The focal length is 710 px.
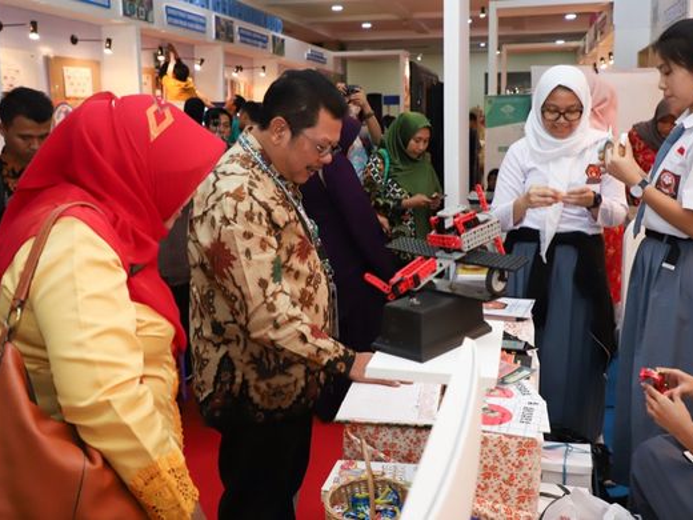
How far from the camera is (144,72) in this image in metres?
8.40

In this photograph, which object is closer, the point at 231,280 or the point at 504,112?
the point at 231,280

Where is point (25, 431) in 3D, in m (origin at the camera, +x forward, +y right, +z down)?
(0.98, -0.43, 0.23)

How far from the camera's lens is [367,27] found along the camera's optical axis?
609 inches

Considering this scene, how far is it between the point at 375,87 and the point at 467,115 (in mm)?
15878

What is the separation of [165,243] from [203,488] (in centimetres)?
108

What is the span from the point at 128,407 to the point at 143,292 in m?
0.26

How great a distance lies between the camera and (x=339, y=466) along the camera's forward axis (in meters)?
1.68

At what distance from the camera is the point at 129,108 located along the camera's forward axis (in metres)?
1.26

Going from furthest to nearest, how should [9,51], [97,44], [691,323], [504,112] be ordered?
[97,44], [9,51], [504,112], [691,323]

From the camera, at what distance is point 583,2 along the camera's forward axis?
6170mm

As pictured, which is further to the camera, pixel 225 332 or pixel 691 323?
pixel 691 323

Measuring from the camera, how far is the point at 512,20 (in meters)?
13.6

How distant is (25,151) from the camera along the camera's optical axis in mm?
2617

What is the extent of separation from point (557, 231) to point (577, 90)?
0.51 m

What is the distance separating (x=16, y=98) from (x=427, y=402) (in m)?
1.83

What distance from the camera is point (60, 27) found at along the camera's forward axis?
6979mm

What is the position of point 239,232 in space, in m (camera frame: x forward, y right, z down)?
(1.54, -0.23, -0.06)

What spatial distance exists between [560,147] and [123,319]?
1971 millimetres

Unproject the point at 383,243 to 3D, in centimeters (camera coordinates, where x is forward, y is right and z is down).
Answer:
(343, 18, -8)

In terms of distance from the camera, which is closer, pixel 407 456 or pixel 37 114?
pixel 407 456

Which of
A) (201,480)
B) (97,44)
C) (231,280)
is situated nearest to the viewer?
(231,280)

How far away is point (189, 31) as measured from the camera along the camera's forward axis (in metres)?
8.65
